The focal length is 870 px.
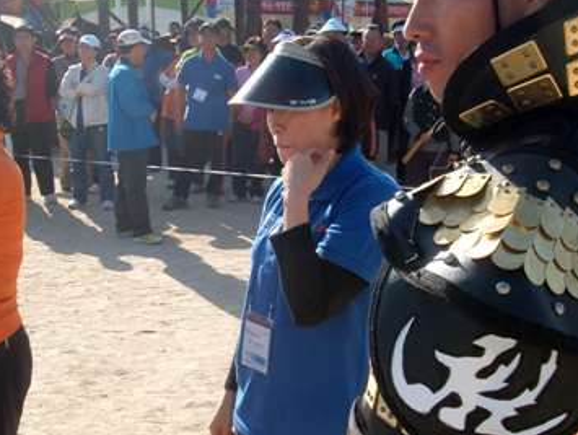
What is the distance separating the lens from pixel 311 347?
214 centimetres

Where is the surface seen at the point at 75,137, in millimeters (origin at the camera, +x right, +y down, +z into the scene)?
(-2365, -884, 9668)

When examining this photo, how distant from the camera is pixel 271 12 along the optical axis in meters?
19.4

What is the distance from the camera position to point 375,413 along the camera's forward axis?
147 cm

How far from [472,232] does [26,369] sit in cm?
210

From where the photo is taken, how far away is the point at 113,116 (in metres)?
8.06

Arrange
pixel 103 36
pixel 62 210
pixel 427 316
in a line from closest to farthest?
pixel 427 316 → pixel 62 210 → pixel 103 36

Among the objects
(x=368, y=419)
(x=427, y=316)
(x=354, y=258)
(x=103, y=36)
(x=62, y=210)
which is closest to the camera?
(x=427, y=316)

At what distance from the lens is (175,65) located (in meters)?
11.2

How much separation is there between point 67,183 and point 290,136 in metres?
8.99

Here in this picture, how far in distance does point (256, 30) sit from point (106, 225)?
473cm

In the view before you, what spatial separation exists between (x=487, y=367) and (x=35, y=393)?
13.0 ft

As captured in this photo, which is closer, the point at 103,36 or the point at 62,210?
the point at 62,210

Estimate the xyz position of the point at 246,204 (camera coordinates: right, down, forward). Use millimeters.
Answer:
(-483, -148, 9959)

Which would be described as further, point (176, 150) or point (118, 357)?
point (176, 150)

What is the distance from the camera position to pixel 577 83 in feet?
4.15

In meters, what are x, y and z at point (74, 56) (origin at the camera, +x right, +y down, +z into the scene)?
(-2.66, -1.99, 10.79)

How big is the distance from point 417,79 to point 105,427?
771 centimetres

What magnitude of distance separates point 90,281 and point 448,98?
5899mm

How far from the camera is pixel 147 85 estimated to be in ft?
36.4

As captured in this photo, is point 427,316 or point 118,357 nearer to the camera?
point 427,316

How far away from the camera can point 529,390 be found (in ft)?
3.67

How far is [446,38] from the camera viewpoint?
1.33m
